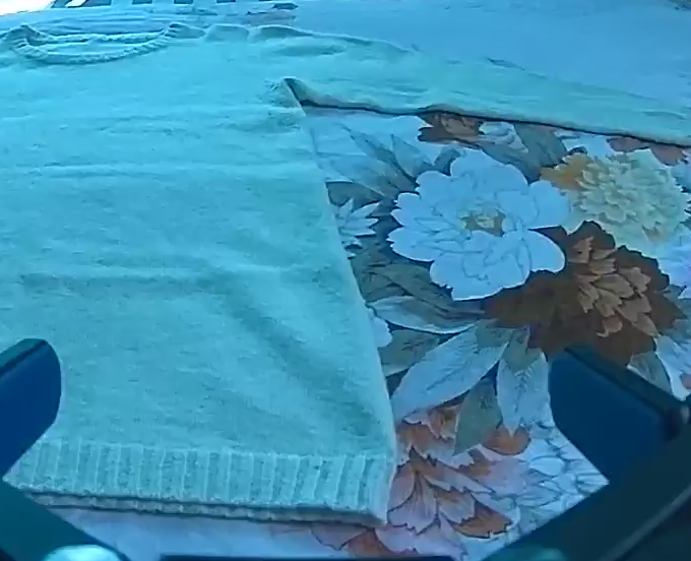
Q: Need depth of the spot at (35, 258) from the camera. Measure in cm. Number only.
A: 41.6
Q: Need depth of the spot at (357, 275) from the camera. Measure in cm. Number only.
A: 43.4
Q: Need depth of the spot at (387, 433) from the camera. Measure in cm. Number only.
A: 33.2
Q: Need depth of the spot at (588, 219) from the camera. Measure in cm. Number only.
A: 49.5
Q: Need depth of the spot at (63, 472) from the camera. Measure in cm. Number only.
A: 30.0
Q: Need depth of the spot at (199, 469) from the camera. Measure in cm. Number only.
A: 31.2
